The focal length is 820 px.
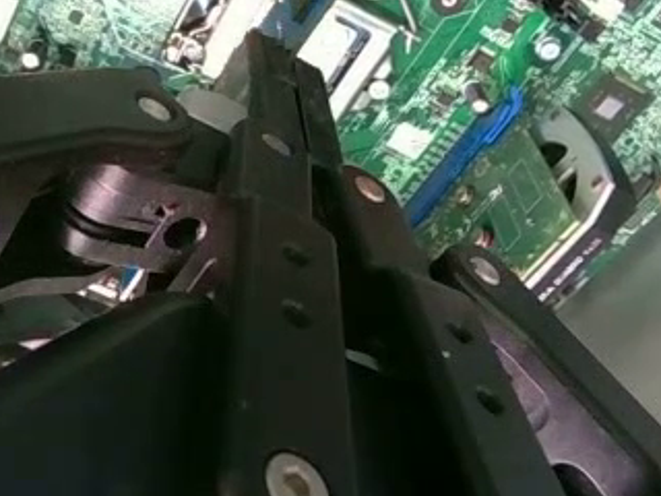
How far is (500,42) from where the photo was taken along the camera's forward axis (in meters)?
0.278

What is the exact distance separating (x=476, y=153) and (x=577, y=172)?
0.158 ft

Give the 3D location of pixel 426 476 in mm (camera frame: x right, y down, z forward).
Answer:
(9, 22, 85)

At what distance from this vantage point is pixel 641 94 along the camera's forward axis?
0.967 ft

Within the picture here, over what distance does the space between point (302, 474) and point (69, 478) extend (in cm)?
1.8

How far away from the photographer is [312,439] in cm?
7.2

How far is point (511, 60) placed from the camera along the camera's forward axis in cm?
28.3

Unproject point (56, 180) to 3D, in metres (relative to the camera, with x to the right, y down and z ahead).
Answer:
(-0.036, -0.009, 0.104)

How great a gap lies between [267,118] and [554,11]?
0.163 m

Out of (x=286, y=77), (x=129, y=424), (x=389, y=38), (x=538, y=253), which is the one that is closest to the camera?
(x=129, y=424)

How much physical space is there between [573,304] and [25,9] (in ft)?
0.805

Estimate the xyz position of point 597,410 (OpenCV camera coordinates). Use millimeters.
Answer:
(32, 20, 110)

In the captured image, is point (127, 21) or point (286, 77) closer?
point (286, 77)

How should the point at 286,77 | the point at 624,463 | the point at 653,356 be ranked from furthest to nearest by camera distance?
the point at 653,356, the point at 286,77, the point at 624,463

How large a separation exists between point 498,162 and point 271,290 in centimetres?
20.4

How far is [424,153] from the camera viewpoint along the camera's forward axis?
1.001 feet

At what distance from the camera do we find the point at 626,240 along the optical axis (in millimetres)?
345

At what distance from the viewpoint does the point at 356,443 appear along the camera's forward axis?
8.6 centimetres

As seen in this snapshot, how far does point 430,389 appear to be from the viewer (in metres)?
0.089

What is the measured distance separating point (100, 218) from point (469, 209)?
19.1 cm

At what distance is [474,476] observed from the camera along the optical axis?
3.09 inches

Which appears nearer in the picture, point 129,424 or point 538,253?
point 129,424

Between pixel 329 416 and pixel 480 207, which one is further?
pixel 480 207
